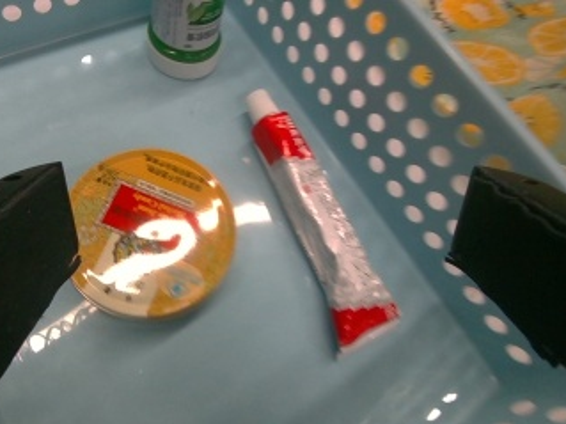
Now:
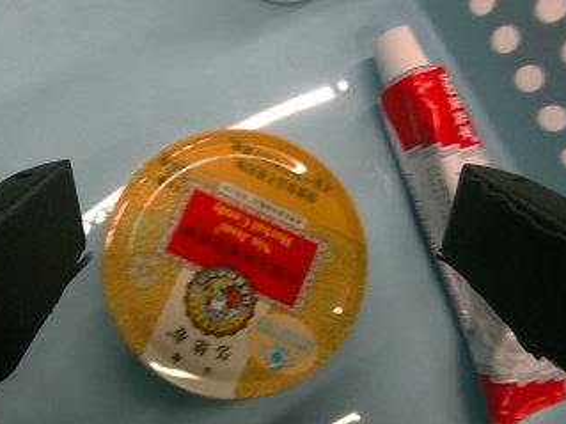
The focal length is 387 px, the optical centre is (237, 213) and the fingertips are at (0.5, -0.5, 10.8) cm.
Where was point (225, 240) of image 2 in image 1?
[141, 215]
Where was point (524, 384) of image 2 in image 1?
[356, 310]
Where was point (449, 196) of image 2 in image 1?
[296, 190]
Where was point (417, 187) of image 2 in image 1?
[279, 186]
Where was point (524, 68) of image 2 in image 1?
[337, 111]
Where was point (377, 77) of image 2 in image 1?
[249, 121]
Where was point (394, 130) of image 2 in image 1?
[262, 152]
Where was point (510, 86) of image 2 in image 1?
[333, 122]
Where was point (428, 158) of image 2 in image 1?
[281, 167]
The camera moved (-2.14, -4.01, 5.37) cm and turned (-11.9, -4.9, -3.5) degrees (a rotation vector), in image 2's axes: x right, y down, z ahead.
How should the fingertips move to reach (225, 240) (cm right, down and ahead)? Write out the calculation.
In image 1: (141, 215)
Lens distortion: small
Corrected for the turn = (141, 215) rotated by (11.9, 4.9, 3.5) degrees = (176, 129)
Shift in y = 129 - 240 = -111 px
Pixels from centre = 129 - 213 = -84 px
Depth = (focal length * move down - pixels from centre * move ahead) / shift = (387 * (-4.01) - (-84) * 5.37) / (-111) = (-1551.87 - (-451.08)) / (-111) = -1100.79 / (-111) = 9.9 cm
Right of the camera = (x - centre x) * depth / focal length = (225 - 237) * 9.9 / 387 = -0.3 cm
Down from the camera = (y - centre y) * depth / focal length = (240 - 213) * 9.9 / 387 = 0.7 cm
Offset = (right, down, depth) - fingertips = (-0.3, 0.7, 9.9) - (0.5, -0.5, 10.8) = (-0.8, 1.2, -0.9) cm
Would closing now pinch that exact spot? yes
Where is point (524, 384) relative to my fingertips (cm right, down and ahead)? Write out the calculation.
In image 1: (356, 310)
Lens distortion: small
Corrected for the turn = (356, 310) rotated by (11.9, 4.9, 3.5) degrees = (385, 237)
Shift in y = 237 - 384 = -147 px
Pixels from centre = 237 - 213 = 24 px
Depth = (focal length * move down - pixels from centre * move ahead) / shift = (387 * (-4.01) - 24 * 5.37) / (-147) = (-1551.87 - 128.88) / (-147) = -1680.75 / (-147) = 11.4 cm
Right of the camera: about 8.6 cm
Down from the camera: about 5.1 cm
Offset = (right, down, depth) - fingertips = (8.6, 5.1, 11.4) - (0.5, -0.5, 10.8) = (8.1, 5.6, 0.6) cm
Would closing now pinch that exact spot? no
